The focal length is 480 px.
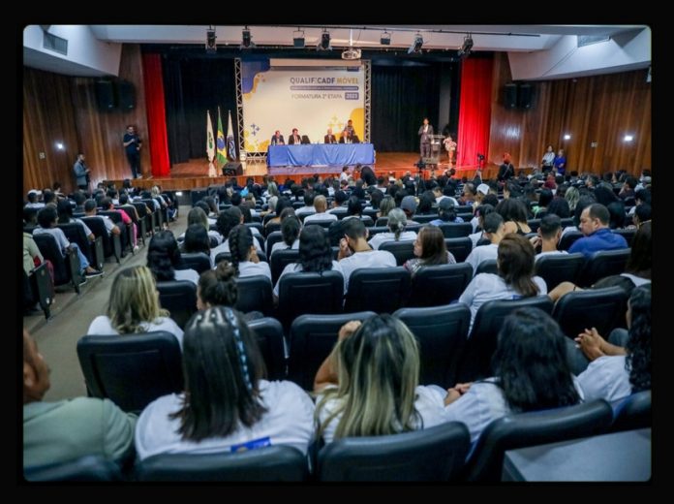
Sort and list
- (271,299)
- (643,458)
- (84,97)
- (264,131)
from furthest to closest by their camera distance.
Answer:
(264,131) → (84,97) → (271,299) → (643,458)

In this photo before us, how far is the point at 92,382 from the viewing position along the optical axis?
2.34m

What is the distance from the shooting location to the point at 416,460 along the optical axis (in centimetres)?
136

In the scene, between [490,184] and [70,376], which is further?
[490,184]

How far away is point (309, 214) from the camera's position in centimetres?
601

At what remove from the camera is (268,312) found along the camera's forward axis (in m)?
3.18

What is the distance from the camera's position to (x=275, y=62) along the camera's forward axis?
14695 mm

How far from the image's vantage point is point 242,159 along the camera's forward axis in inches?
599

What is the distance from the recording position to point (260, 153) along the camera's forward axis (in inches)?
608

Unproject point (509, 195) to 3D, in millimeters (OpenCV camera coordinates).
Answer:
(2455, -805, 6762)

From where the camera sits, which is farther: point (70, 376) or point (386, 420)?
point (70, 376)

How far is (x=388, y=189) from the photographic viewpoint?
23.7ft

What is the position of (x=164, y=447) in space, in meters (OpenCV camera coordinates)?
(-0.52, 0.58, 1.42)

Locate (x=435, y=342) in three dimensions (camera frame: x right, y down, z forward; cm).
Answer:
(53, 49, 255)

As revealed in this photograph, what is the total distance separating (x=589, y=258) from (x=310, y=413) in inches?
111

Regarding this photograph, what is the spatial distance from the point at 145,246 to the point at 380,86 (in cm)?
1236

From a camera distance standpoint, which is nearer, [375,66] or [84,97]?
[84,97]

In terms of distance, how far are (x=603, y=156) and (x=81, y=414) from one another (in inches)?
555

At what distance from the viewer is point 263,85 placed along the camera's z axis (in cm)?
1494

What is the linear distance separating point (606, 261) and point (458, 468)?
2636 millimetres

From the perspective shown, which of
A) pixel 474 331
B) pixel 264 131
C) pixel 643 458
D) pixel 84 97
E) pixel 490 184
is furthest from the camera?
pixel 264 131

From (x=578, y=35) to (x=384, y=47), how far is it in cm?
471

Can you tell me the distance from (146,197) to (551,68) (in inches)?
426
